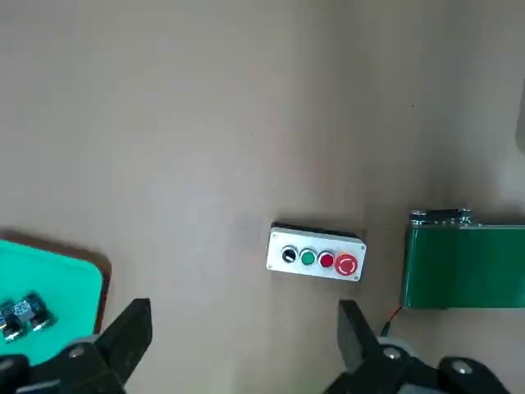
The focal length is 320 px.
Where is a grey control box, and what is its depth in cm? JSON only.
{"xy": [317, 253], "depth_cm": 55.9}
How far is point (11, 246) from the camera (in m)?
0.609
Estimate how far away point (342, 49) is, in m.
0.562
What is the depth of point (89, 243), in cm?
63.0
